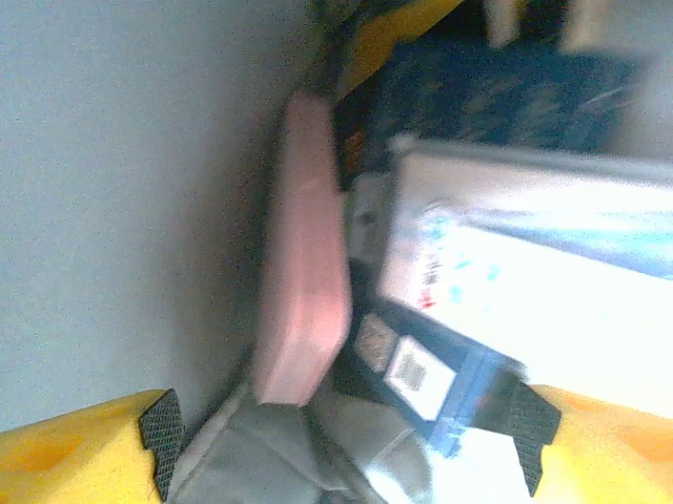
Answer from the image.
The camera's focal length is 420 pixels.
fingertip approach distance the pink flat pouch near (306, 273) ... 4 inches
the pink flat pouch near (306, 273) L/R of the jaws ... Left
